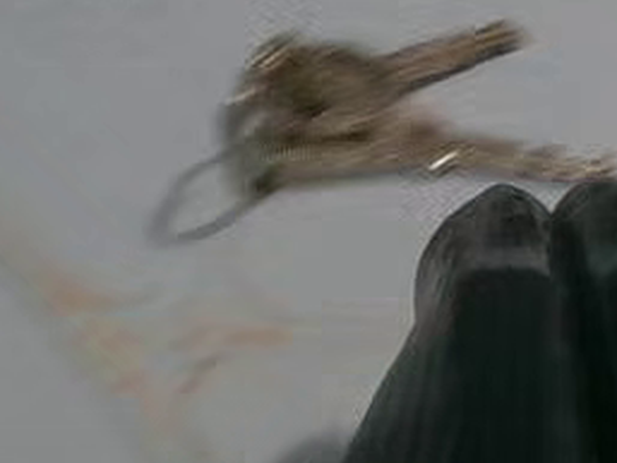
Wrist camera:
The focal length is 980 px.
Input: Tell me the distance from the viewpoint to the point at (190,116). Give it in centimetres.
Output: It's roughly 14.5 centimetres from the lens.
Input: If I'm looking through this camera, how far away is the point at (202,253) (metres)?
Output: 0.130 metres.
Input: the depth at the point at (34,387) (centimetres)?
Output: 11.5 centimetres, roughly.
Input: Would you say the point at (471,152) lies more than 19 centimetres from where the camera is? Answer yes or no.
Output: no
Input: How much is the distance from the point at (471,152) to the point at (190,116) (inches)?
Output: Close to 1.6 inches.
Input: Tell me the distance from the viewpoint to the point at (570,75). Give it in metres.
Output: Around 0.165 metres.
